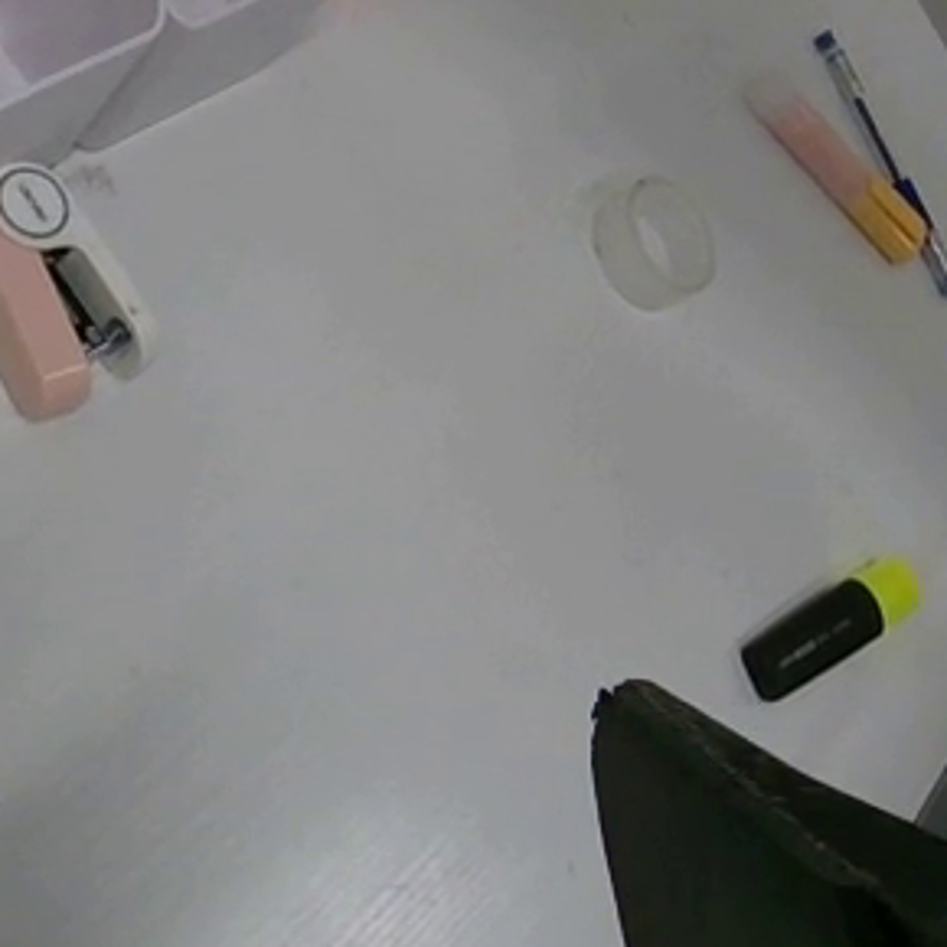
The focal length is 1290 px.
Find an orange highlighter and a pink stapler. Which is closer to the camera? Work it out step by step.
Orange highlighter: at (873, 204), depth ≈ 61.2 cm
Pink stapler: at (53, 302), depth ≈ 35.4 cm
Compare the depths: 35.4 < 61.2
Closer: pink stapler
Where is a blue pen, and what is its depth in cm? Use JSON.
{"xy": [831, 47], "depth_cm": 64.6}
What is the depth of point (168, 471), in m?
0.386
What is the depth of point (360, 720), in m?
0.400
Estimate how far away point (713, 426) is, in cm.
52.6
